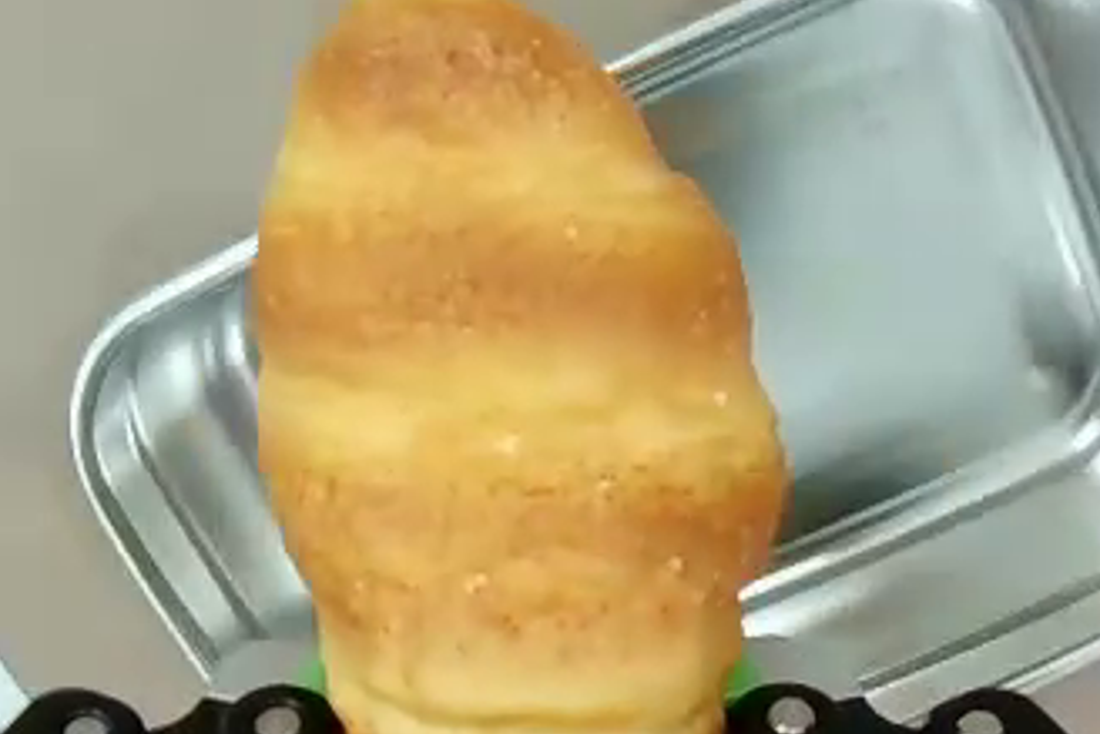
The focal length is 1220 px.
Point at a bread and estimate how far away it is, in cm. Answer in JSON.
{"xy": [511, 410], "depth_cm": 9.4}
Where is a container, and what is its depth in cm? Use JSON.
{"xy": [964, 310], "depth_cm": 22.7}
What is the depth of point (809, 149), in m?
0.222
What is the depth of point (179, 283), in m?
0.178
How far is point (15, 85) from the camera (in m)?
0.234
